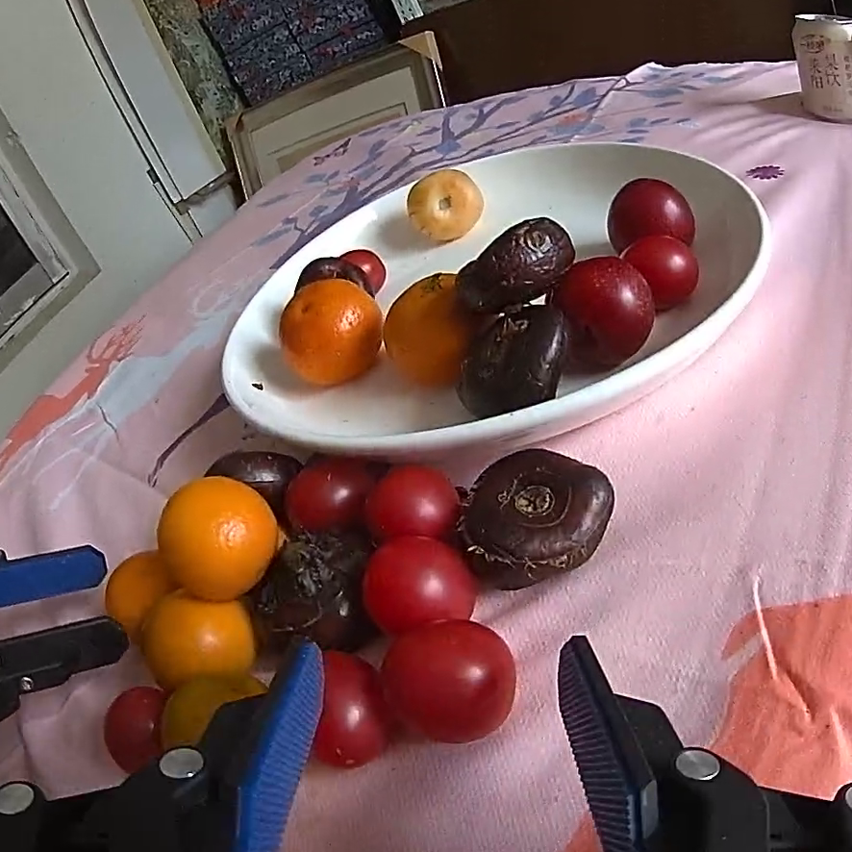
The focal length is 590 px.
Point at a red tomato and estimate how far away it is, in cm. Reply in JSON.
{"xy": [451, 677], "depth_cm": 13.0}
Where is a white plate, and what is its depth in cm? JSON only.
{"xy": [388, 416], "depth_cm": 23.3}
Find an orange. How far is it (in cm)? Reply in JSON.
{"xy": [329, 325], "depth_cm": 23.4}
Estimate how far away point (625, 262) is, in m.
0.188
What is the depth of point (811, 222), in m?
0.236
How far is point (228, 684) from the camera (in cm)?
15.2
